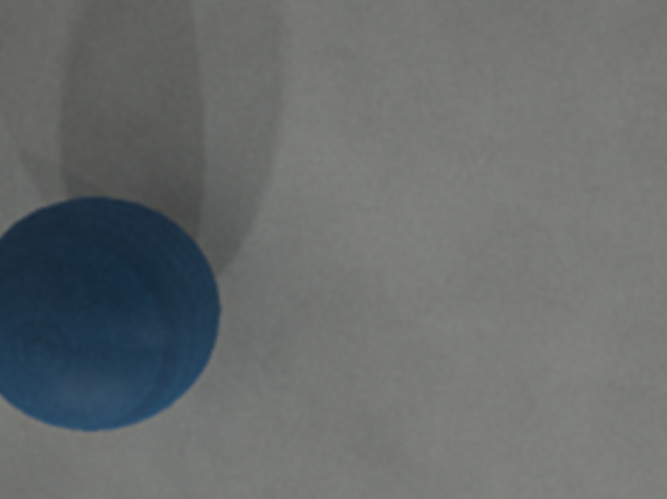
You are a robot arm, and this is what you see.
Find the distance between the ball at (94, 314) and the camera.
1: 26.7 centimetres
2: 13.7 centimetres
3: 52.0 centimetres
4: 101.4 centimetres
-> 2
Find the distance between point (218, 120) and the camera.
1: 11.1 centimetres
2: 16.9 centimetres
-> 2
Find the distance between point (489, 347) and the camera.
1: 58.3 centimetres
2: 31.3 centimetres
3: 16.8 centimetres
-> 3
